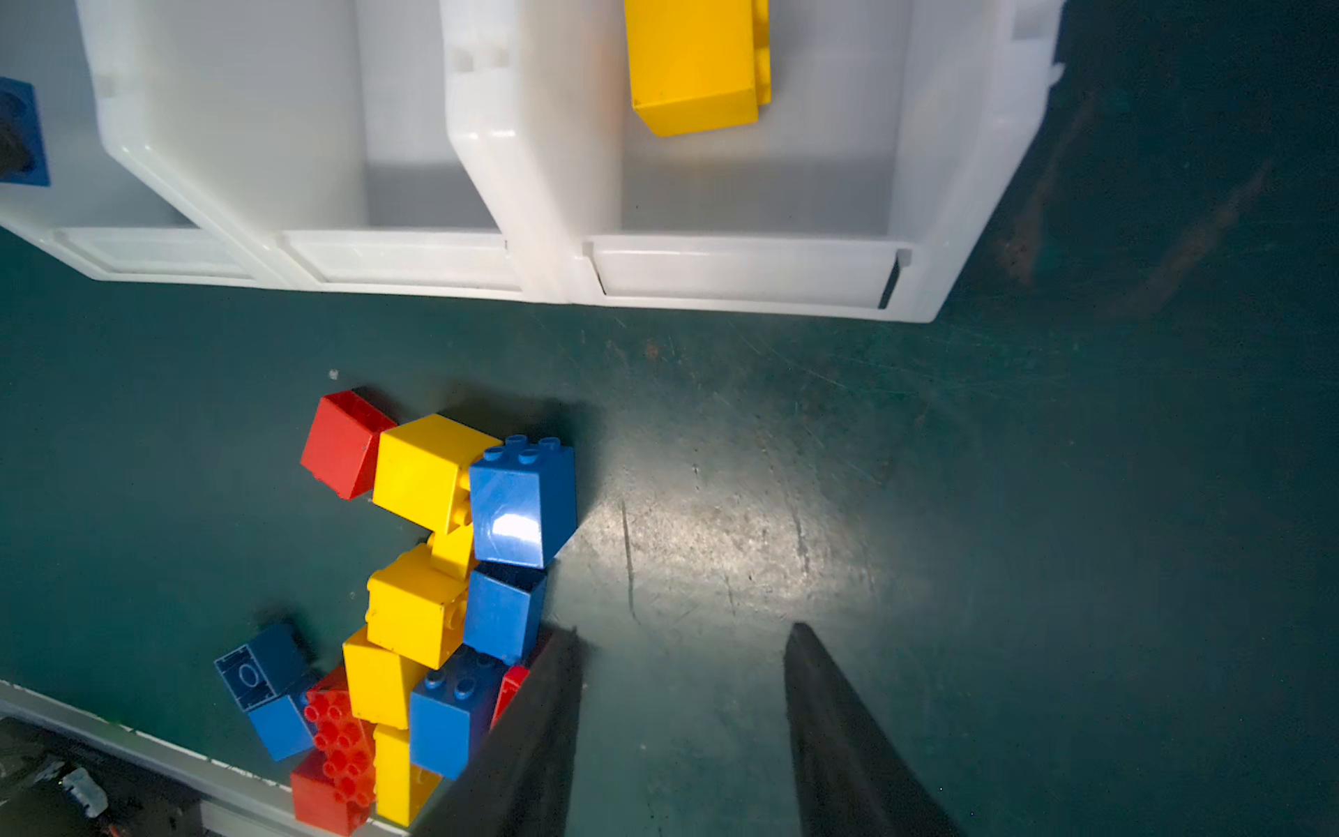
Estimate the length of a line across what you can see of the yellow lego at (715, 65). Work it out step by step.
Actual size: about 4.3 cm
Edge pixels: (630, 69), (770, 64)
Size in pixels = sqrt((770 - 630)^2 + (69 - 64)^2) = 140 px
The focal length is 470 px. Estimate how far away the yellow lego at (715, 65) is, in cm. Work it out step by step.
Distance = focal length * actual size / size in pixels = 470 * 4.3 / 140 = 14.4 cm
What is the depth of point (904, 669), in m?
0.194
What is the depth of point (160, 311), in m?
0.254
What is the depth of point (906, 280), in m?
0.132
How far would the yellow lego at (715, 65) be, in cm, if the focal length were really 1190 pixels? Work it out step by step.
Distance = focal length * actual size / size in pixels = 1190 * 4.3 / 140 = 36.5 cm
